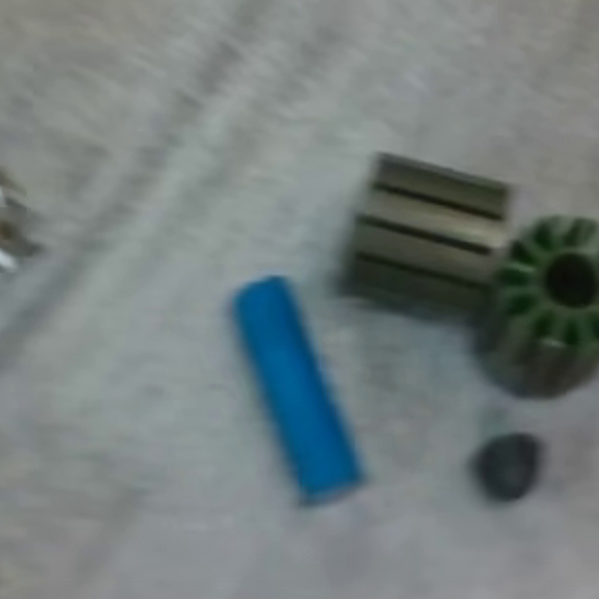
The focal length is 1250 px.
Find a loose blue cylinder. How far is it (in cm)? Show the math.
Pixel: (296, 390)
Edges: (252, 284), (336, 496)
Span in the image = sqrt((336 - 252)^2 + (496 - 284)^2) = 228 px
True span ≈ 6.4 cm
Depth = focal length * true span / span in the image = 1250 * 6.4 / 228 = 35.1 cm
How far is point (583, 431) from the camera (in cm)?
36.1
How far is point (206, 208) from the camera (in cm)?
37.5
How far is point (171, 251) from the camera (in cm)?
36.8
